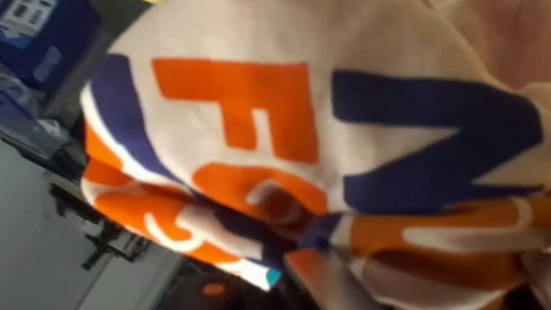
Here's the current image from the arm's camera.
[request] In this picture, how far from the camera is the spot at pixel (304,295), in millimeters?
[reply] Approximately 109 mm.
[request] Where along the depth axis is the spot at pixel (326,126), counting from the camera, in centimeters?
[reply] I'd estimate 11 cm.
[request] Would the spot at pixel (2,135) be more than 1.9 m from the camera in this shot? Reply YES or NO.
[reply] YES.
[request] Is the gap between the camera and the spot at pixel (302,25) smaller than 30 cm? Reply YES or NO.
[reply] YES.
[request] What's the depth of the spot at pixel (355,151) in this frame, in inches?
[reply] Close to 4 in.
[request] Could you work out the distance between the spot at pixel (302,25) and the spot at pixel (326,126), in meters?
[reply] About 0.02 m apart.
